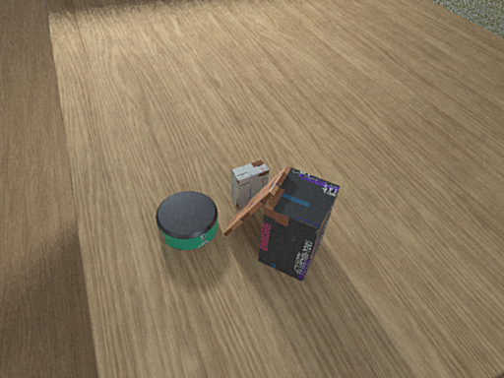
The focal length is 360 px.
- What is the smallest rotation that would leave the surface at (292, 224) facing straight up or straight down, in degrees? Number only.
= 89
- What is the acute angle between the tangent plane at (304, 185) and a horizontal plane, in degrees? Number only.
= 0
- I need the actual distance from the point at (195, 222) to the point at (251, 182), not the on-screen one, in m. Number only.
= 0.100
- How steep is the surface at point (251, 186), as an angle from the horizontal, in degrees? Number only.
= 90
